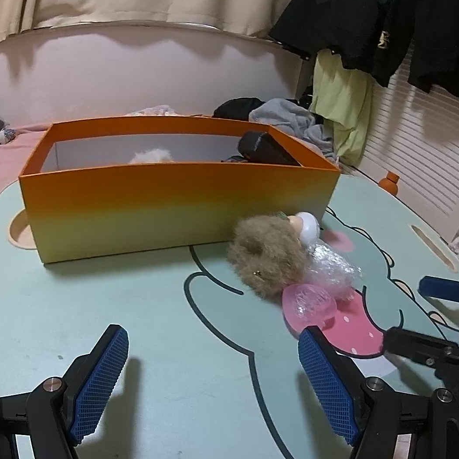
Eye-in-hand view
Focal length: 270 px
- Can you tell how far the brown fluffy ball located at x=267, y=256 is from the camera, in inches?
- Looks like 6.3 inches.
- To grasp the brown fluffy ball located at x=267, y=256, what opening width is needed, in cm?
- It's about 4.7 centimeters across.
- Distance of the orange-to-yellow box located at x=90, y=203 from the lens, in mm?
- Roughly 147 millimeters from the viewpoint.
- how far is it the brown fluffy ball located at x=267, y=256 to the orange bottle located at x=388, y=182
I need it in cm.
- About 78.1 centimeters, straight-line.
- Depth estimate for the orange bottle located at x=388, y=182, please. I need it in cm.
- 68.7 centimeters.
